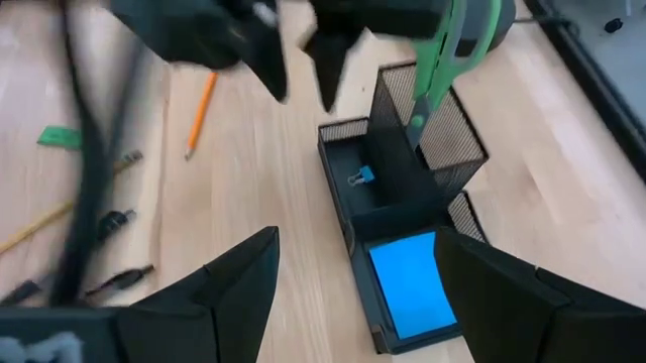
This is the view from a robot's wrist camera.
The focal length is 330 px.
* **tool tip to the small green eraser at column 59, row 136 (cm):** 38
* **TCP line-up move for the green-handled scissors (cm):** right: 8 / up: 5
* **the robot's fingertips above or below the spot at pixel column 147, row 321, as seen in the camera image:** above
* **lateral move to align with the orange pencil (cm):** left: 15
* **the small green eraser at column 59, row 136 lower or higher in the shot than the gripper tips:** higher
